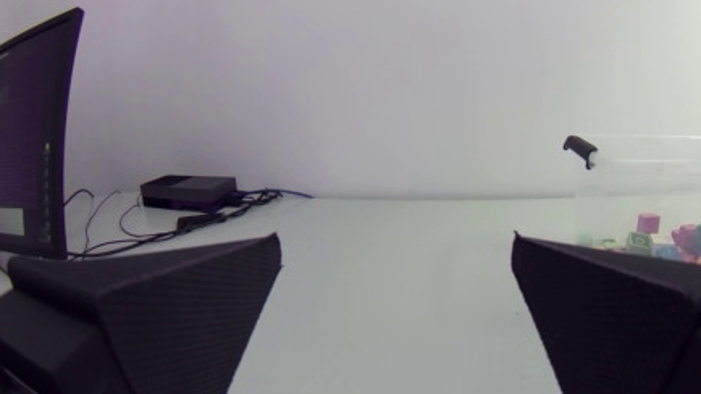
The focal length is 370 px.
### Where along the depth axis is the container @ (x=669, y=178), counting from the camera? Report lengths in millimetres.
Approximately 260 millimetres.

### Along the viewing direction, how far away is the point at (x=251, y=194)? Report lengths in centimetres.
That's 86.1 centimetres.

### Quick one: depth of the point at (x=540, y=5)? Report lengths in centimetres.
Estimated at 61.3 centimetres.

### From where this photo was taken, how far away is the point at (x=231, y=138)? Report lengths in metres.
0.883 metres from the camera.

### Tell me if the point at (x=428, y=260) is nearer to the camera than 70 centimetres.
yep

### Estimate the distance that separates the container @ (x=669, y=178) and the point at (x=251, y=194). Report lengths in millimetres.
815 millimetres or so.

